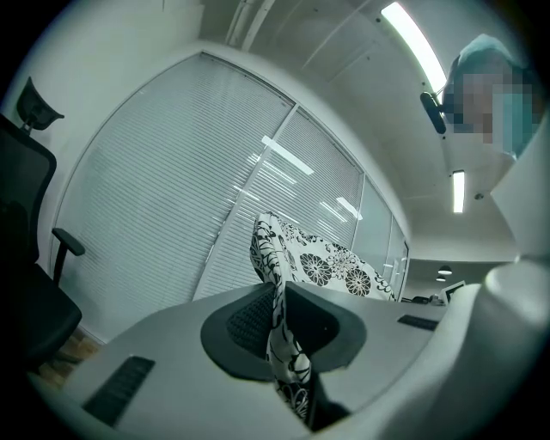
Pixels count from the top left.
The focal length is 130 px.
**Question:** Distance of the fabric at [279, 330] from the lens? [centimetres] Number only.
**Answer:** 8.6

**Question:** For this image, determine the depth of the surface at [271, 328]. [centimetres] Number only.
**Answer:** 8.7

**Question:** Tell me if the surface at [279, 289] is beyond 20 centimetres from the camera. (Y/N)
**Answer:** N

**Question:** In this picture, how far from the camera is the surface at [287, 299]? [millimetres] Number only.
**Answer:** 89

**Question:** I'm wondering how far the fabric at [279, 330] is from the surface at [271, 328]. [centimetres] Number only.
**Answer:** 0.6

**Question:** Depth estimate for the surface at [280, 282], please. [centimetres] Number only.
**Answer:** 9.7

